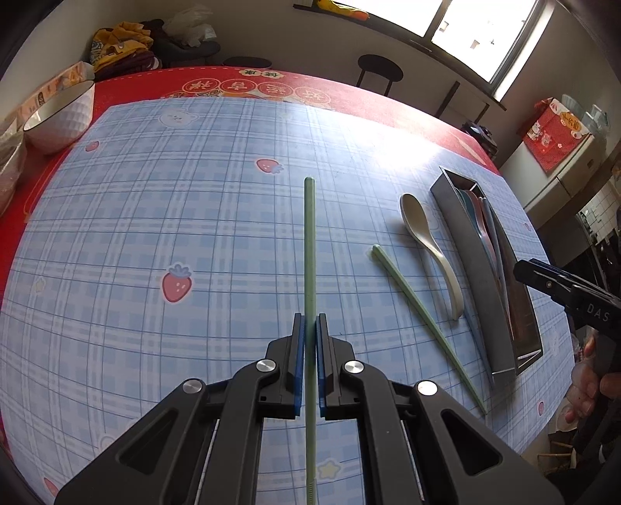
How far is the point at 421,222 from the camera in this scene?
0.245m

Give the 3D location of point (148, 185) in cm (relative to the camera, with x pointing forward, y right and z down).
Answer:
(19.5, -16.3, -7.4)

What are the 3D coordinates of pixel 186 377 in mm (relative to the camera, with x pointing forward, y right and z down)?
(130, -82, 80)

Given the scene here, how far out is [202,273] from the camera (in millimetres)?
170

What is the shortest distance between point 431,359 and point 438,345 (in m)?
0.018

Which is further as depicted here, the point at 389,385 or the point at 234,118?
the point at 234,118

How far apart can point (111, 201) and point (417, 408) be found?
0.278 metres

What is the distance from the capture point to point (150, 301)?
0.483 feet

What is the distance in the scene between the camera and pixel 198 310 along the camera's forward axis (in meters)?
0.155

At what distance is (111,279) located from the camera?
143mm

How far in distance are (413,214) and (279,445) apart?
251 mm

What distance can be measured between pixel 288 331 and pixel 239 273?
57 millimetres

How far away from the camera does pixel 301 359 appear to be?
86 millimetres

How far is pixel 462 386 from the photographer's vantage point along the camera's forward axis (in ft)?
0.565

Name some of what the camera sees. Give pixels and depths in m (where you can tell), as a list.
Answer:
- pale green chopstick (309, 248): 0.139 m
- white bowl (62, 116)

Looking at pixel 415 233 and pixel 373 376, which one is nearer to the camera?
pixel 373 376

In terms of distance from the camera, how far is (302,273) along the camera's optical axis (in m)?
0.192

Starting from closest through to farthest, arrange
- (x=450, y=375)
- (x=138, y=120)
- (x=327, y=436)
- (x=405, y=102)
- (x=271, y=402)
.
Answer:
(x=271, y=402), (x=327, y=436), (x=450, y=375), (x=138, y=120), (x=405, y=102)
